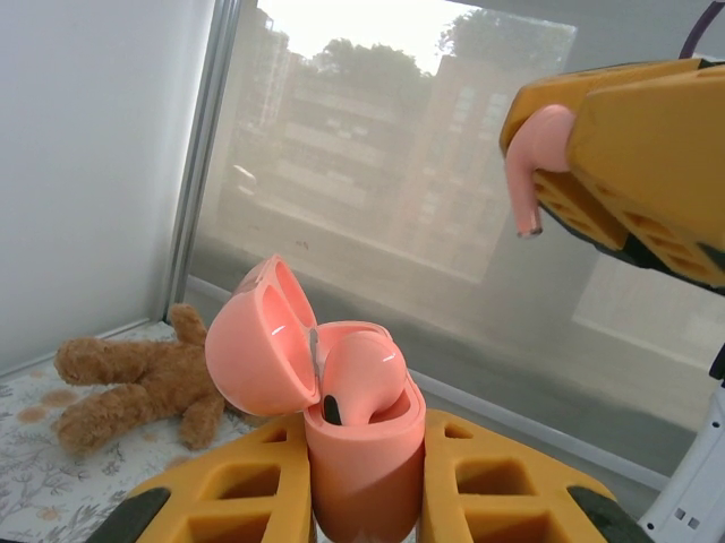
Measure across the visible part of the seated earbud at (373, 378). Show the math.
Physical size ≈ 1.5 cm
Edge pixels: (322, 378), (406, 378)
Apparent size = 406 - 322 = 84 px
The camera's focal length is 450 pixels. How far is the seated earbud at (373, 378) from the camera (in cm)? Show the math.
Distance = focal length · physical size / apparent size = 450 · 1.5 / 84 = 8.0 cm
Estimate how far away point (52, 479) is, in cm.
48.0
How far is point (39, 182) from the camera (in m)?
0.60
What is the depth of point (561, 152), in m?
0.10
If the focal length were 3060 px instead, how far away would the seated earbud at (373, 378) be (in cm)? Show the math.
Distance = focal length · physical size / apparent size = 3060 · 1.5 / 84 = 54.6 cm
